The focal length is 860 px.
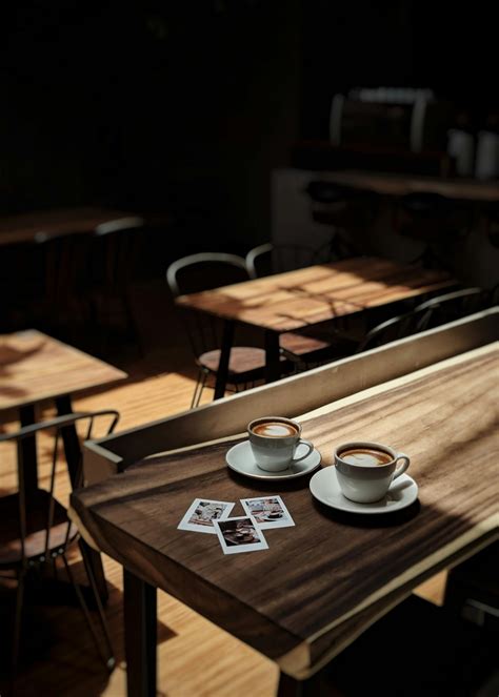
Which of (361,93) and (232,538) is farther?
(361,93)

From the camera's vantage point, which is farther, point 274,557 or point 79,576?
point 79,576

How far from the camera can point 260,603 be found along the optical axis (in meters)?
1.39

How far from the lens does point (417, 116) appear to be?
689cm

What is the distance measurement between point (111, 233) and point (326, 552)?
13.5 feet

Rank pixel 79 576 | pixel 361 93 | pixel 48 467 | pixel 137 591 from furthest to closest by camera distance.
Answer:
pixel 361 93 → pixel 48 467 → pixel 79 576 → pixel 137 591

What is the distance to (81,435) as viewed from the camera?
4203mm

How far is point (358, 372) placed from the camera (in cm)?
235

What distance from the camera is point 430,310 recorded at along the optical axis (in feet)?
11.2

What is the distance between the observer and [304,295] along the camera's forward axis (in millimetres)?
4035

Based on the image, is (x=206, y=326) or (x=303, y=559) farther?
(x=206, y=326)

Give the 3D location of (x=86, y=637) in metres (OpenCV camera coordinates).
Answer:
(-0.51, 0.91, 2.71)

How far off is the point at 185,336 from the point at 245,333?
1.39 feet

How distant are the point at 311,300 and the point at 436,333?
4.64 ft

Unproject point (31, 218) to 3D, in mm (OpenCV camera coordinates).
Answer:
(-1535, -917, 6070)

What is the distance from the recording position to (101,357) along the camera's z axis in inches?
218

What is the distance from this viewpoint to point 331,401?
2283 millimetres

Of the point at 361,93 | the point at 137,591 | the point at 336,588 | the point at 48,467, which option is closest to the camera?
the point at 336,588

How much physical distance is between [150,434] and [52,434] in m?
2.47

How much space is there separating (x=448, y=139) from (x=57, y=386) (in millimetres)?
5118

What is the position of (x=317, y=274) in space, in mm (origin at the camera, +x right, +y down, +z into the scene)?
(350, -380, 4457)

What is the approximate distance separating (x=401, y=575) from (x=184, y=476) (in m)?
0.54

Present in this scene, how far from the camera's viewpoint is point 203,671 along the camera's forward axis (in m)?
2.51
